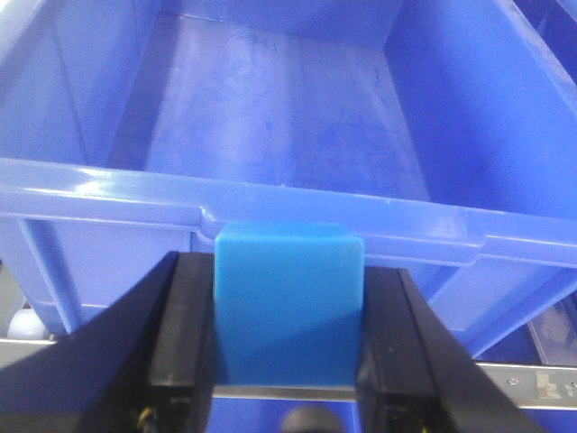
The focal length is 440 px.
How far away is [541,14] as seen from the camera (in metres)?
0.47

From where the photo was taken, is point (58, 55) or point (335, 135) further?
point (335, 135)

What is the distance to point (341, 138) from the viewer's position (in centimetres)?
49.1

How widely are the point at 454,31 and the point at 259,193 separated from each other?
1.153 ft

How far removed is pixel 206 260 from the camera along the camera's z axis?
109 mm

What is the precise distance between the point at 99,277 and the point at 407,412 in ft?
0.66

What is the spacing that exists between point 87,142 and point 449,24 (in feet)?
1.19

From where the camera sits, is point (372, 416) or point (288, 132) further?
point (288, 132)

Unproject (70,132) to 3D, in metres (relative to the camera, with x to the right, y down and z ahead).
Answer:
(-0.144, -0.045, 0.311)

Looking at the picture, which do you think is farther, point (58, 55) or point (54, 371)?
point (58, 55)

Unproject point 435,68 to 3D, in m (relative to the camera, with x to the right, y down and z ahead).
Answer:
(0.167, -0.137, 0.476)

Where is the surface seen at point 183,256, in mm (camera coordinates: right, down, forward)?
(-24, 15, 113)

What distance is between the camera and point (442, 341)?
84 mm

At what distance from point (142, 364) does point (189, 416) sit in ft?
0.04

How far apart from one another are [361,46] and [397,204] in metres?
0.49

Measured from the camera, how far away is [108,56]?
1.260 feet

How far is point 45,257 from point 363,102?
0.42m

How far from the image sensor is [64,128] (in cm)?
29.9

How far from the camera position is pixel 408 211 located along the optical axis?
0.646 ft

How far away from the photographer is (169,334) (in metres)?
0.09

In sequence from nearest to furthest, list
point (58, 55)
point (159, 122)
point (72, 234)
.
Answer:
point (72, 234) → point (58, 55) → point (159, 122)

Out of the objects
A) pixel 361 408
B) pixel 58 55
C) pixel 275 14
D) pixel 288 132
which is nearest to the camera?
pixel 361 408

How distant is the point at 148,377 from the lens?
0.08 meters
